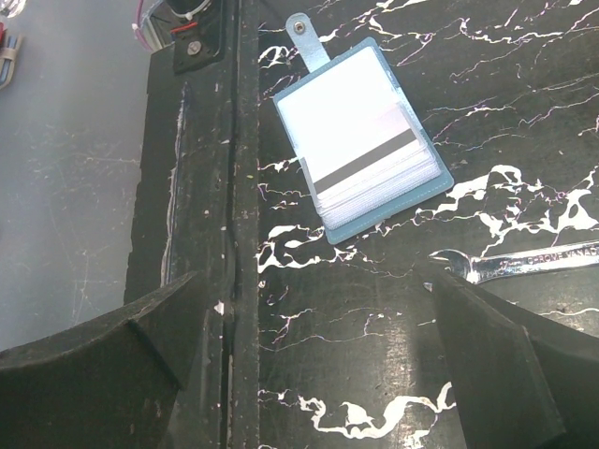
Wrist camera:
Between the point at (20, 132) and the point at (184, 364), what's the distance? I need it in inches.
25.7
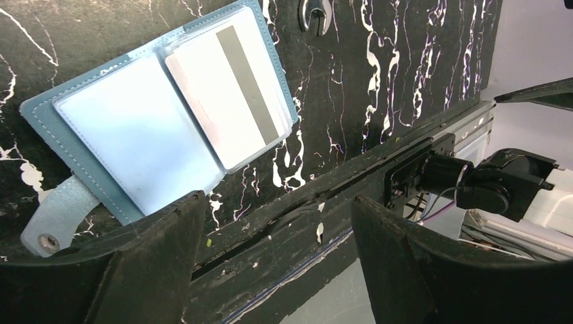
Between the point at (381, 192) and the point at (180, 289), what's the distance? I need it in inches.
13.5
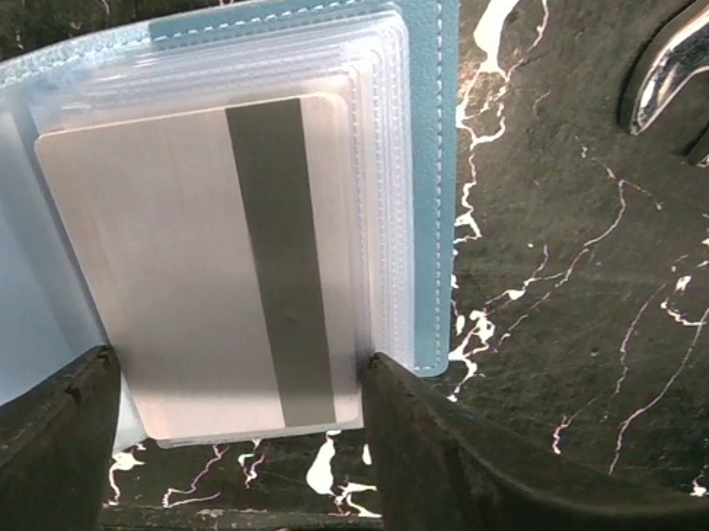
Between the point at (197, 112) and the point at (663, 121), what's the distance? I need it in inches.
4.2
